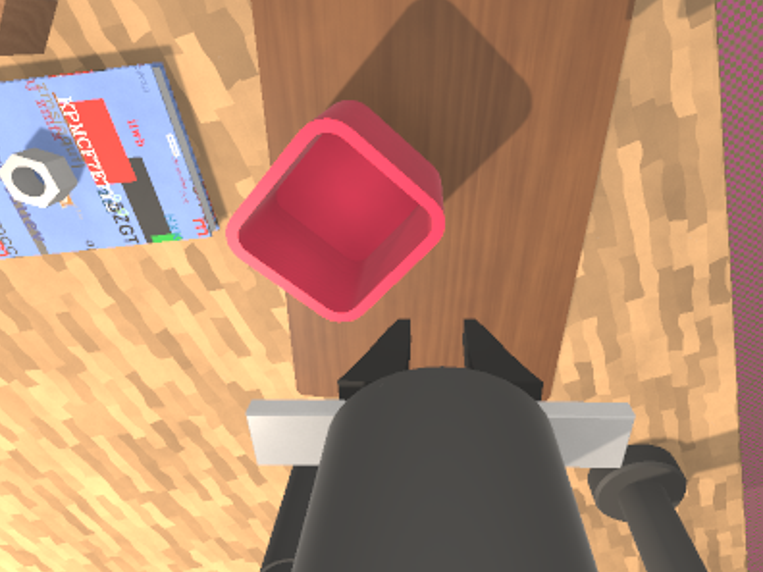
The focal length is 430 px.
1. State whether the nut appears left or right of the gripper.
Left.
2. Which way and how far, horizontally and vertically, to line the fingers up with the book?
Left: 22.0 cm, up: 4.6 cm.
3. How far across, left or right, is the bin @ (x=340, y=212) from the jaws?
Left: 6.8 cm.
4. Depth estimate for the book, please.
28.0 cm.
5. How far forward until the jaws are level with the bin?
14.5 cm.
